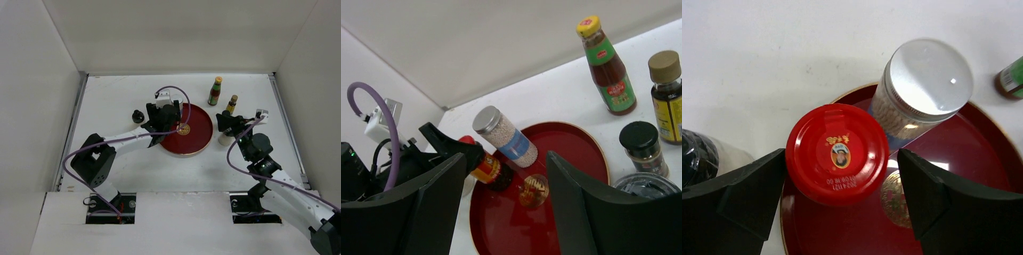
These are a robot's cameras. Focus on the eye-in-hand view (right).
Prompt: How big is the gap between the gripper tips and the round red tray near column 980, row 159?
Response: 9 inches

